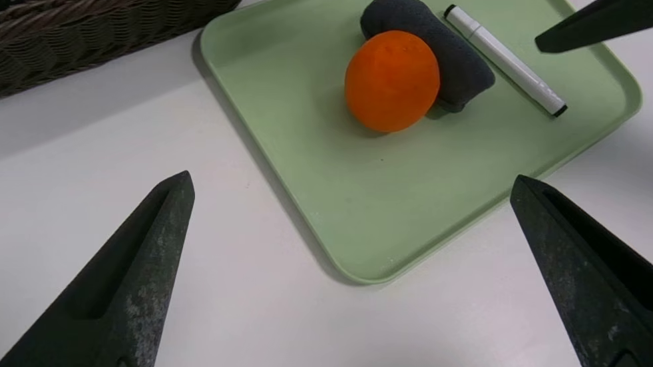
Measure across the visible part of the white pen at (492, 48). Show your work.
True size ~ 15.0 cm
Endpoints: (447, 8), (563, 112)
Size in the image = sqrt((563 - 447)**2 + (112 - 8)**2) = 156 px
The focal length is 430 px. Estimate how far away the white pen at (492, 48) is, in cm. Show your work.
Depth = focal length * true size / size in the image = 430 * 15.0 / 156 = 41.3 cm
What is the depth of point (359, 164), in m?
0.362
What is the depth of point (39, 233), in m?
0.302
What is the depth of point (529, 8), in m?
0.463
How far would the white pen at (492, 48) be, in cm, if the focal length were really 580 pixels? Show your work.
Depth = focal length * true size / size in the image = 580 * 15.0 / 156 = 55.8 cm
